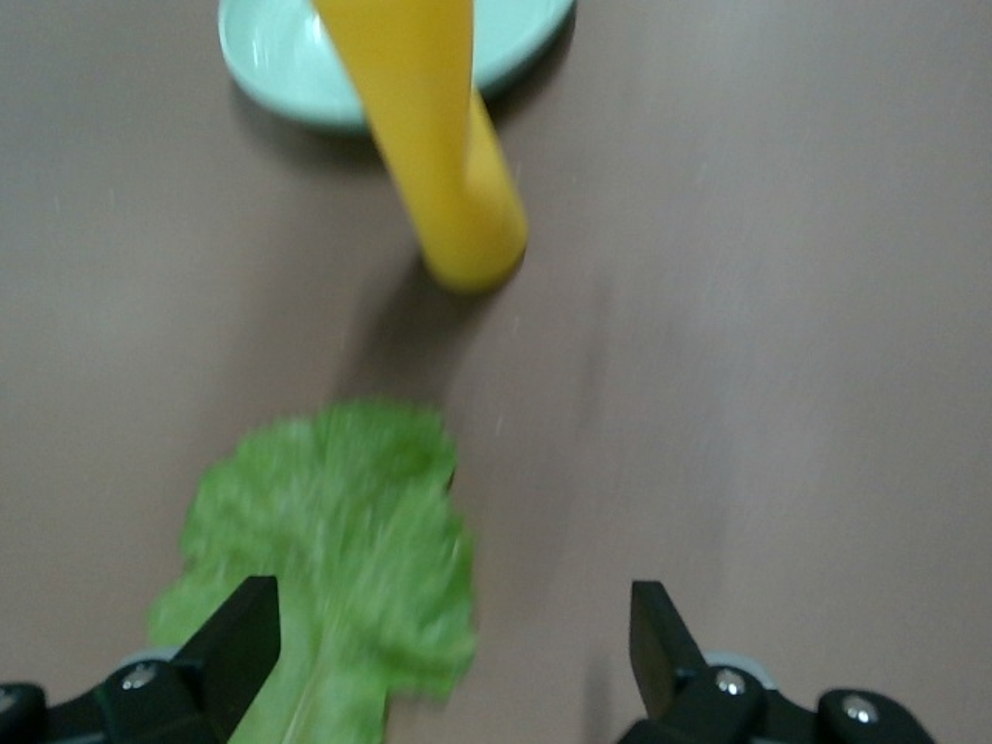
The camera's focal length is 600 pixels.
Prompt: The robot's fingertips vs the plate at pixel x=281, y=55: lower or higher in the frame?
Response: lower

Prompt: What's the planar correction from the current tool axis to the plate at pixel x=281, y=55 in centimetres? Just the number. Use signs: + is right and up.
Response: -10.7, 21.5

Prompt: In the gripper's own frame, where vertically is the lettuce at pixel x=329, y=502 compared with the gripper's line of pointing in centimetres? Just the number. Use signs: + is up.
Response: 0.6

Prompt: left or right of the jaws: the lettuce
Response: left

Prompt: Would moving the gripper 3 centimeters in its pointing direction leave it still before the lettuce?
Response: yes

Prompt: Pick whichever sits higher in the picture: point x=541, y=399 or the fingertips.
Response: point x=541, y=399

